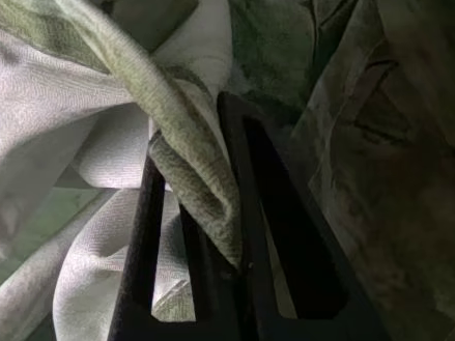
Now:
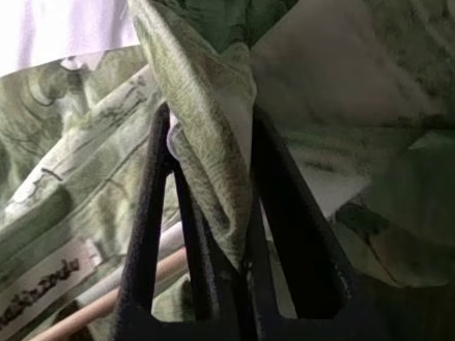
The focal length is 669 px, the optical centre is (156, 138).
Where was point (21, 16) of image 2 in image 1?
out of view
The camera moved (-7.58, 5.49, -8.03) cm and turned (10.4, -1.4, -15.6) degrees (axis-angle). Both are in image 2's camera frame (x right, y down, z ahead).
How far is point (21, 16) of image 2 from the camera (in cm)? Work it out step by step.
Same point in image 1: out of view, so can't triangulate
Estimated depth ≈ 41.5 cm
